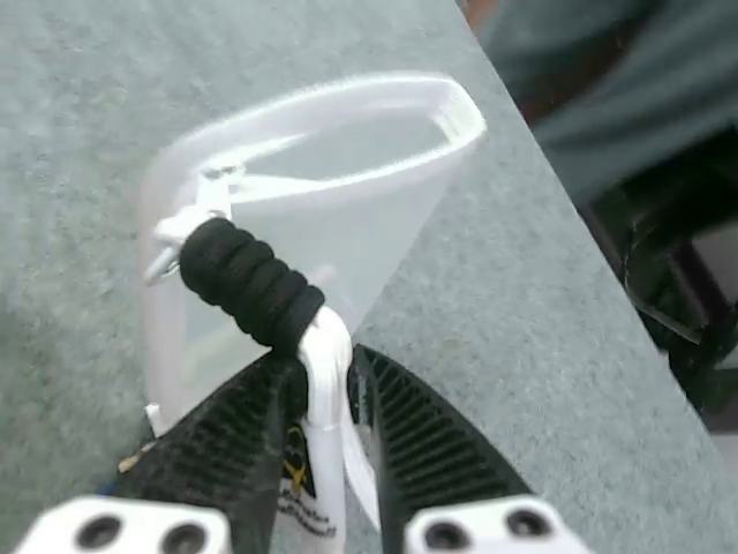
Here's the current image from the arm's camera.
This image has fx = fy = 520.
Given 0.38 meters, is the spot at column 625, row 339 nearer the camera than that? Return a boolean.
false
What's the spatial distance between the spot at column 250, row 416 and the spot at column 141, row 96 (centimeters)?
It comes to 33.7 centimeters.
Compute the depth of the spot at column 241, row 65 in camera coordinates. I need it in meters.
0.410 meters or so.
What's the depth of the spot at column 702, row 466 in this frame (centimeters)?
The spot at column 702, row 466 sits about 49.1 centimeters away.
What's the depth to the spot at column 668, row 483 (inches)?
Somewhere near 18.4 inches.
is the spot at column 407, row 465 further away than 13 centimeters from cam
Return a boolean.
false
